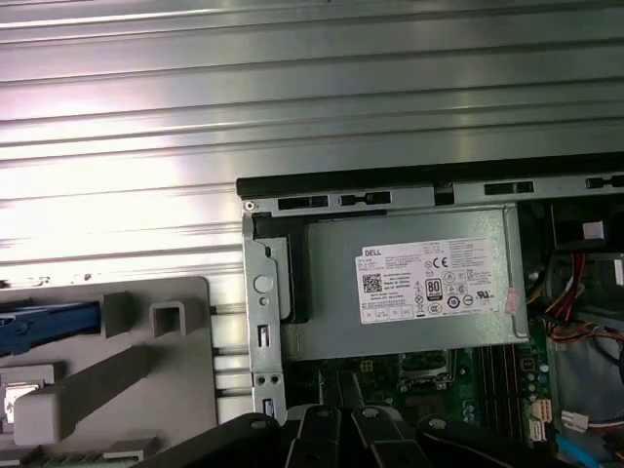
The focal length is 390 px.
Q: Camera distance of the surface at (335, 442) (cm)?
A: Close to 9.6 cm.
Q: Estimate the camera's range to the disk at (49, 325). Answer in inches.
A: Approximately 10.7 in.
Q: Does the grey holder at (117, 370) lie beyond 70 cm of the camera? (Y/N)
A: N
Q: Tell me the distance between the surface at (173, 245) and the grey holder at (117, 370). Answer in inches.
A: My estimate is 4.8 in.
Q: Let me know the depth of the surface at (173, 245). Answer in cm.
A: 37.8 cm.
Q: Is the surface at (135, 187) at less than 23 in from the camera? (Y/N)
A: Y
